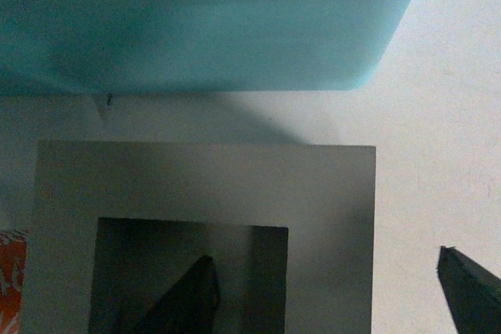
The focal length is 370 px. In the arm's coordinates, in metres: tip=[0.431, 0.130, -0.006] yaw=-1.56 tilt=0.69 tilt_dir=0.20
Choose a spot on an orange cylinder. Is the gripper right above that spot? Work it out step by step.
Orange cylinder: pixel (4, 247)
Where the gripper would land: (310, 261)
Gap right in the image ≈ -0.115 m
Gap up in the image ≈ -0.001 m
Image right, in the arm's axes = (cos(yaw), sin(yaw)) = (cos(-1.56), sin(-1.56)) = (0.011, -1.000)
Image up, in the arm's axes = (-sin(yaw), cos(yaw)) = (1.000, 0.011)
Move = gap right · image right + gap up · image up = -0.115 · (0.011, -1.000) + (-0.001) · (1.000, 0.011) = (-0.002, 0.115) m
New position = tip + move = (0.431, 0.130) + (-0.002, 0.115) = (0.429, 0.245) m
Distance to move = √((-0.002)² + 0.115²) = 0.115 m
Lined up (within 0.02 m)? 0.115 ≥ 0.02, so no
